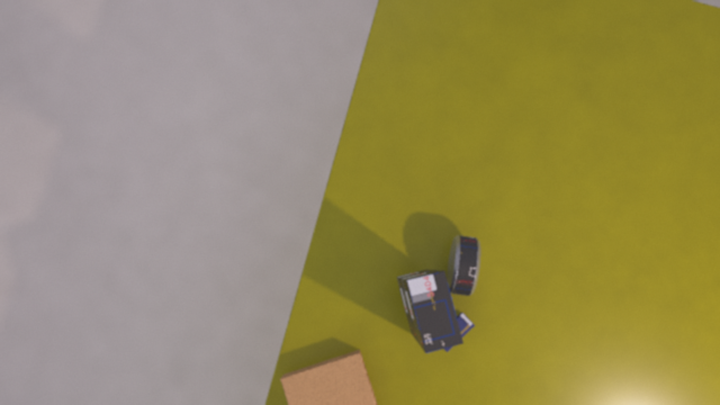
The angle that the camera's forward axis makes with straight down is 5°.
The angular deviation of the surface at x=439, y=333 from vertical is 90°.
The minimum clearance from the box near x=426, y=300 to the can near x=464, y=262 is 19 mm.
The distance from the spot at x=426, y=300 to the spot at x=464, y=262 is 175 mm.
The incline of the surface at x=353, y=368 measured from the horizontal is 0°.
